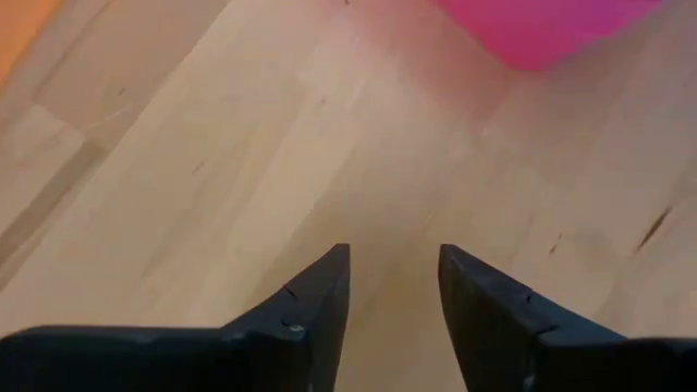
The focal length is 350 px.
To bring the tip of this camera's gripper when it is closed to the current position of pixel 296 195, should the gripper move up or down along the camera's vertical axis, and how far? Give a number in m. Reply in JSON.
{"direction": "up", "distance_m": 0.021}

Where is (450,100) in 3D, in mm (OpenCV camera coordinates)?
(49, -49, 175)

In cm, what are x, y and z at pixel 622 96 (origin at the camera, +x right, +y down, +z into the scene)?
(13.9, -5.3, 17.9)

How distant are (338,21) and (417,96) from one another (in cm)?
5.5

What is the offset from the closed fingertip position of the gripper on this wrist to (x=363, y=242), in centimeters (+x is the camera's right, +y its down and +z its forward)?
(-0.5, 0.1, 5.9)

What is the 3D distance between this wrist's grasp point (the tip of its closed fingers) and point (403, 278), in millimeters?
63

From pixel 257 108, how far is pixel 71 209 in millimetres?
99

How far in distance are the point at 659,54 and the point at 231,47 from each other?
0.718 feet

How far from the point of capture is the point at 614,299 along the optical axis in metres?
0.172

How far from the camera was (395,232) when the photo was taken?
17.0 cm

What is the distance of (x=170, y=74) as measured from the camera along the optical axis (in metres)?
0.170

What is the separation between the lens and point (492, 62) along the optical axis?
0.583ft

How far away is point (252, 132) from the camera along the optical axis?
170 millimetres

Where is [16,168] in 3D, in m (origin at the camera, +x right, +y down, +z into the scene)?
(-0.157, -0.015, 0.164)

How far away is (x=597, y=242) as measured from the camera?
174 mm

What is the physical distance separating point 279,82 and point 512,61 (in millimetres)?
117

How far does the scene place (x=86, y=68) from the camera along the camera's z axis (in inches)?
6.62

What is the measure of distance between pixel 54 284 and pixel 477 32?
23.5 cm

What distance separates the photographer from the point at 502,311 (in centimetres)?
6.5

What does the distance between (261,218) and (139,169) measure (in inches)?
2.46

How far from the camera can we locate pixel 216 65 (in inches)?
6.75

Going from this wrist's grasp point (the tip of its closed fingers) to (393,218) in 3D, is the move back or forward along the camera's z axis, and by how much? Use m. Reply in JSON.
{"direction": "forward", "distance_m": 0.061}
